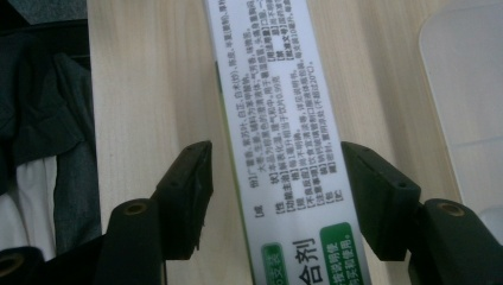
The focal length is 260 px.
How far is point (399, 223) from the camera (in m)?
0.069
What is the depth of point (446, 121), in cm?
16.6
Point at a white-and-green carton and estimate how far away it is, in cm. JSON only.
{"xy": [298, 208], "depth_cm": 6.1}
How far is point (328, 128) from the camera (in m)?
0.064
